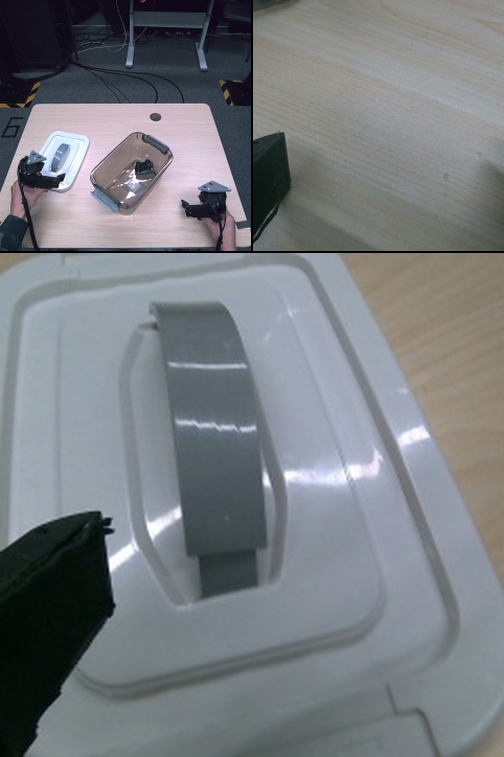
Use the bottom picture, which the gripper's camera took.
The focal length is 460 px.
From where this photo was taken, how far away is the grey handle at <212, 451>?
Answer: 13.2 cm.
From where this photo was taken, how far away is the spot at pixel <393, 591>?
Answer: 14.4 cm.
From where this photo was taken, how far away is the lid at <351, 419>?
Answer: 17.5 cm.
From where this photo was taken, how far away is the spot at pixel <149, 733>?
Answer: 13.0 cm.
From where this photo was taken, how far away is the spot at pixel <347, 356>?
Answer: 19.0 cm.
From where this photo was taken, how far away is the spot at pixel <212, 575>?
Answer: 14.1 cm.
